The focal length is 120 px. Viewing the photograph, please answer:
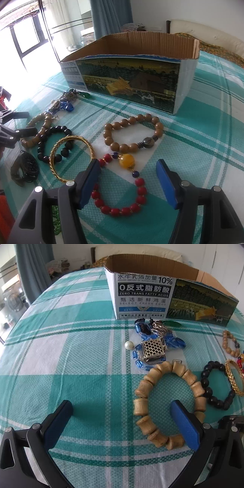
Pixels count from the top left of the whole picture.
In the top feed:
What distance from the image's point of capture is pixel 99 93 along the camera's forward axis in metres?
0.231

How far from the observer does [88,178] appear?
0.260ft

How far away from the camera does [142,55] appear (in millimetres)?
119

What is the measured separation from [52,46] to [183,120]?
1.799 m

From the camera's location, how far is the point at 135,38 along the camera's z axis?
0.273m

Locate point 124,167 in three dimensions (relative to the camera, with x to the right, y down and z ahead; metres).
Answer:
(0.002, 0.050, 0.120)

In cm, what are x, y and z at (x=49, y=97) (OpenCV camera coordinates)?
(-20.7, -7.2, 28.0)

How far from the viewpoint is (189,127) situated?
0.143 metres

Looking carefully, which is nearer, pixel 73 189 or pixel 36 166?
pixel 73 189

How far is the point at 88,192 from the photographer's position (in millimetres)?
70

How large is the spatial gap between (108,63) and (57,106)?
147 mm

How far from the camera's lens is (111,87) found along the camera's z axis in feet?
0.645

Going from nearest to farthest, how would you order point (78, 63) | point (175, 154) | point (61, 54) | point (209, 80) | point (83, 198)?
point (83, 198) < point (175, 154) < point (78, 63) < point (209, 80) < point (61, 54)

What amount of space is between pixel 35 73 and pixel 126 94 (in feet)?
10.337

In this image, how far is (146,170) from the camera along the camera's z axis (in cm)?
11.8

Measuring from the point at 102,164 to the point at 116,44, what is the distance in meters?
0.360

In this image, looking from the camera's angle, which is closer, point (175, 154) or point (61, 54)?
point (175, 154)
